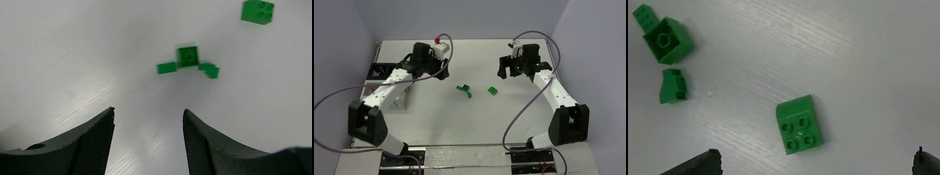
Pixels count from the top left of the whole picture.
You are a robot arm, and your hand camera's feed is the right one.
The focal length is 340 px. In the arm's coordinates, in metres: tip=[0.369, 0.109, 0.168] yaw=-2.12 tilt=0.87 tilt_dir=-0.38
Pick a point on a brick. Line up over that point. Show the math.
Brick: pixel (800, 124)
Going straight down, the gripper lands at: (858, 133)
Offset right in the picture: about -0.048 m
Offset up in the picture: about 0.008 m
Picture right, in the arm's axes = (cos(yaw), sin(yaw)) = (cos(-2.12), sin(-2.12)) = (-0.522, -0.853)
Picture up, in the arm's axes = (-sin(yaw), cos(yaw)) = (0.853, -0.522)
Move = offset right * picture right + offset up * picture up = -0.048 * (-0.522, -0.853) + 0.008 * (0.853, -0.522) = (0.032, 0.037) m
Target = tip + move = (0.369, 0.109) + (0.032, 0.037) = (0.401, 0.146) m
Length of the move = sqrt(0.032^2 + 0.037^2) = 0.049 m
Lined up already (within 0.02 m)? 0.049 >= 0.02, so no
